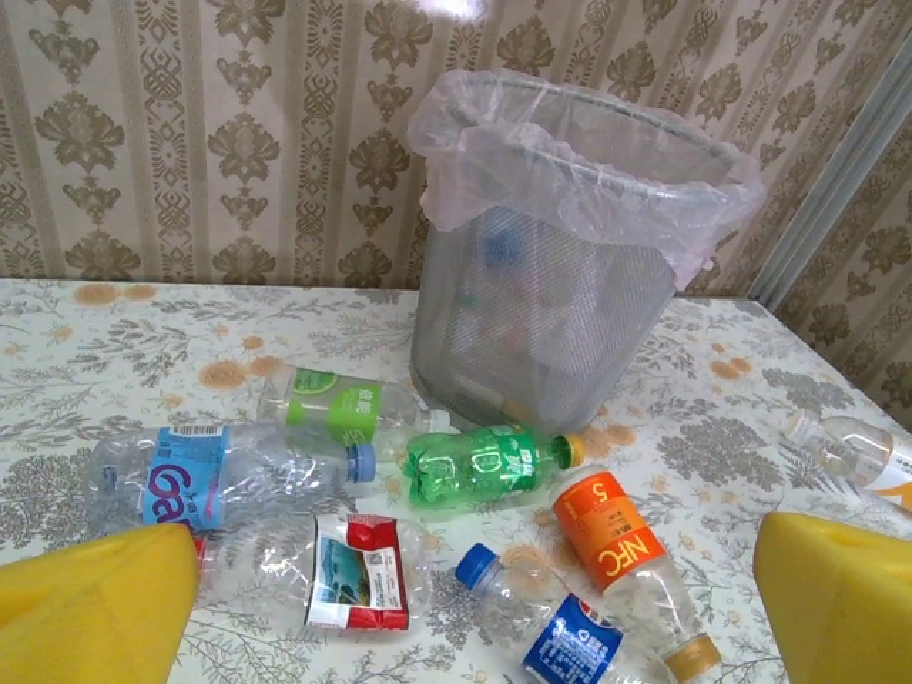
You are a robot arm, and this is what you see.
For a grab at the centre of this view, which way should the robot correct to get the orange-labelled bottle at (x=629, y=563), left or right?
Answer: right
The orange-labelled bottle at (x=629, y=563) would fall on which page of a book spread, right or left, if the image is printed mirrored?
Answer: left
